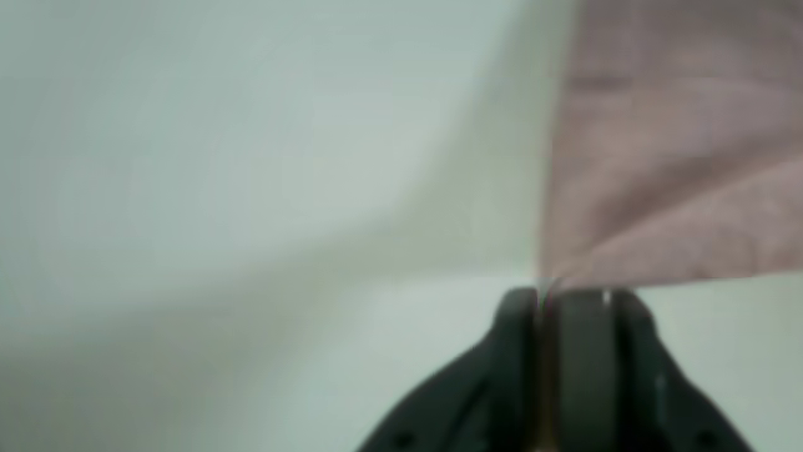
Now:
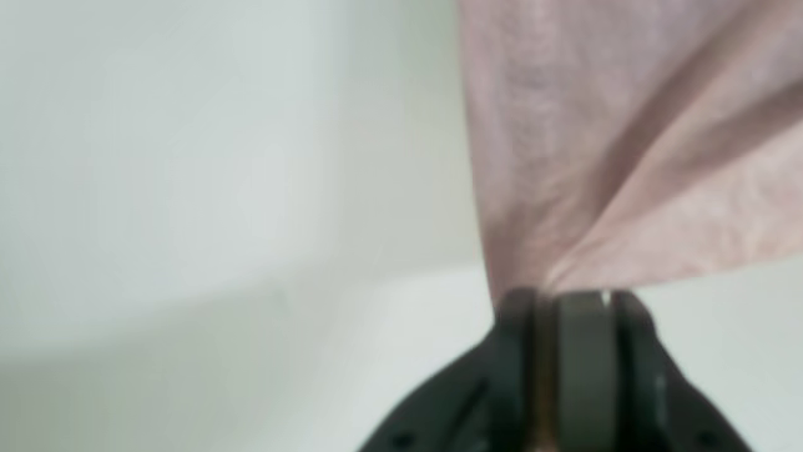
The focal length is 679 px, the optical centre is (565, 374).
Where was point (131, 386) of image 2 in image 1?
out of view
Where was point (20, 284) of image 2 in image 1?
[164, 404]
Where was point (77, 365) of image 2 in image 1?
out of view
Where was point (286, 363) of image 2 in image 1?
out of view
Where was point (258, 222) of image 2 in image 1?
[375, 373]
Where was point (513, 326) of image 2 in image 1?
on the gripper
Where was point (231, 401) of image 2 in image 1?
out of view
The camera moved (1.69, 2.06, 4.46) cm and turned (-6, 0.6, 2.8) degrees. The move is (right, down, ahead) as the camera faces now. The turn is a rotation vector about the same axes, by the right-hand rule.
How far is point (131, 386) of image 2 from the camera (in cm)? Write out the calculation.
Match in image 1: out of view, so can't triangulate
Estimated depth ~ 22.4 cm
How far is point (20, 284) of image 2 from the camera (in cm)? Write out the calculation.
Match in image 1: (164, 404)
Lens distortion: small
Corrected for the turn = (164, 404) rotated by (6, -0.6, -2.8) degrees = (155, 353)
Shift in x = 155 - 20 = 135 px
Pixels from centre = 155 - 565 = -410 px
Depth = (focal length * move right - pixels from centre * move ahead) / shift = (679 * 1.69 - (-410) * 4.46) / 135 = (1147.51 - (-1828.6)) / 135 = 2976.11 / 135 = 22.0 cm
